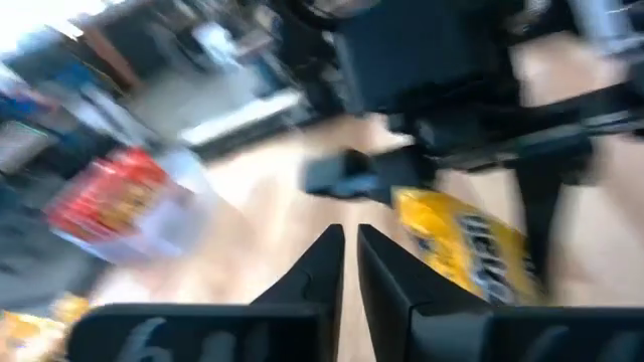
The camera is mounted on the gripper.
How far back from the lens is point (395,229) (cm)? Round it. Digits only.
32
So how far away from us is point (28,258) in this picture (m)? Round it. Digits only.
3.00
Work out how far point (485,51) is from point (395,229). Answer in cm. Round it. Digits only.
23
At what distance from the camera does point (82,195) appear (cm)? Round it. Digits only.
48
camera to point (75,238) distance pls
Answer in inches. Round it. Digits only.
18
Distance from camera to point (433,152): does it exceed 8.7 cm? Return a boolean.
true
